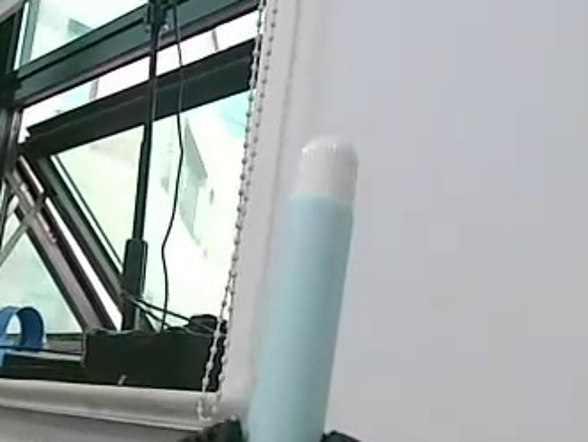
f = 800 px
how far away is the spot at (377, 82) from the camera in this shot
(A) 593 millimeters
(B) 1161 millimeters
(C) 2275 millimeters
(A) 593 millimeters
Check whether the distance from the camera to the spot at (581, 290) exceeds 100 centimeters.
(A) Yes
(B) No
(B) No
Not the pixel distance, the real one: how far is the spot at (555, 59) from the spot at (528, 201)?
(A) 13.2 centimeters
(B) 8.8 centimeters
(B) 8.8 centimeters
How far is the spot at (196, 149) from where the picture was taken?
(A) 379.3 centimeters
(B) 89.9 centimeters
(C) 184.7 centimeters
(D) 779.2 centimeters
(B) 89.9 centimeters
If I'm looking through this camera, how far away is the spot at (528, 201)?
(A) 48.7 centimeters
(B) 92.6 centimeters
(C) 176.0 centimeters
(A) 48.7 centimeters
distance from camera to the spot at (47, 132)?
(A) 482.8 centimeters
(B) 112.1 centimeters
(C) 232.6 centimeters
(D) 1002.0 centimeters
(B) 112.1 centimeters
